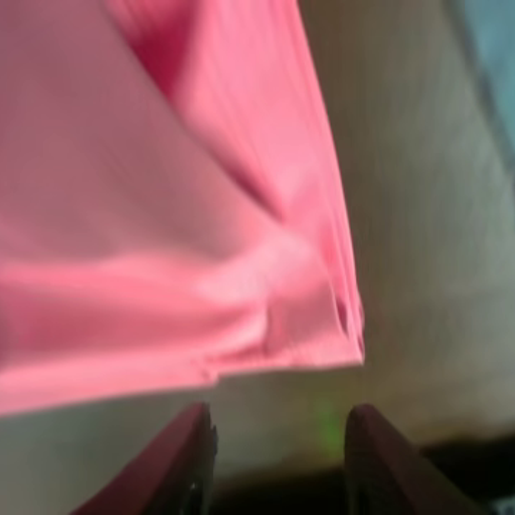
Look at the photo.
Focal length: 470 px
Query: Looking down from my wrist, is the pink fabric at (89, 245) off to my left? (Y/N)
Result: Y.
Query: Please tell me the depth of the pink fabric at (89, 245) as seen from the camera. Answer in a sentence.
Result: The camera's distance to the pink fabric at (89, 245) comes out to 0.144 m.
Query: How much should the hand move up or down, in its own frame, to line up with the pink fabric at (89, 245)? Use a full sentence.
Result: In the end effector frame, the vertical misalignment between the approach axis and the pink fabric at (89, 245) is 0.015 m up.
